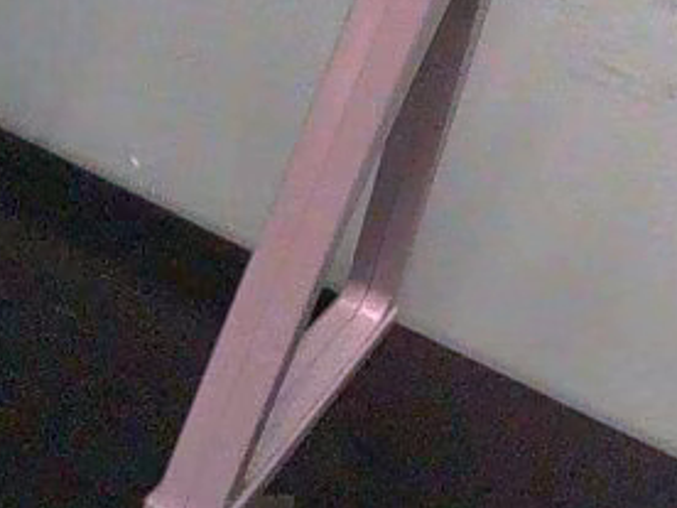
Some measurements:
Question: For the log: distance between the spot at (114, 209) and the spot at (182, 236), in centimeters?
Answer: About 3.5 centimeters

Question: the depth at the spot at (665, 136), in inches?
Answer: About 15.0 inches

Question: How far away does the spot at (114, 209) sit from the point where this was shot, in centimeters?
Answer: About 46.6 centimeters

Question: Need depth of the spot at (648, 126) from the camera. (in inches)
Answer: About 15.1 inches

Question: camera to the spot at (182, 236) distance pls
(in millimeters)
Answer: About 462 millimeters

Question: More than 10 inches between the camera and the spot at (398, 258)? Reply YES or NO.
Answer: YES

